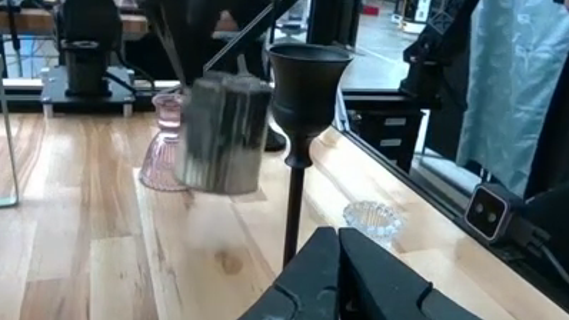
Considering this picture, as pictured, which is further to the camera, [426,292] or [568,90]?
[568,90]

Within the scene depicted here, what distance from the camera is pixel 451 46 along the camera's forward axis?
837 millimetres

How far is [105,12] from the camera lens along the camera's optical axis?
2.113 feet

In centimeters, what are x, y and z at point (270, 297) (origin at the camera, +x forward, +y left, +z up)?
(7.1, 0.2, -2.1)

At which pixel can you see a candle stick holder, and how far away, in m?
(295,89), 0.169 m

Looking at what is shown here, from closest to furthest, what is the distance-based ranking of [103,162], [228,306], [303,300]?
[303,300] → [228,306] → [103,162]

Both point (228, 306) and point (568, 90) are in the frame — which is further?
point (568, 90)

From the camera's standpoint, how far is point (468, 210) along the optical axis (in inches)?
19.13

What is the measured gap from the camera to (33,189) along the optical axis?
0.482 meters

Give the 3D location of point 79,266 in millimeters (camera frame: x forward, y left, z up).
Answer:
(374, 165, -86)

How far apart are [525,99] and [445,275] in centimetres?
128.3

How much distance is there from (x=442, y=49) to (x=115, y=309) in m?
0.721

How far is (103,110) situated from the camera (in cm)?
70.6

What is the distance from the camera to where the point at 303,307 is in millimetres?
67

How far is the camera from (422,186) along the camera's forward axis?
58.0cm

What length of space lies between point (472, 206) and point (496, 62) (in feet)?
4.183

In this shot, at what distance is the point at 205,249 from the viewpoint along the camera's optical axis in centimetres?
41.4

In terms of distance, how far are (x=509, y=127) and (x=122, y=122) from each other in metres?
1.320
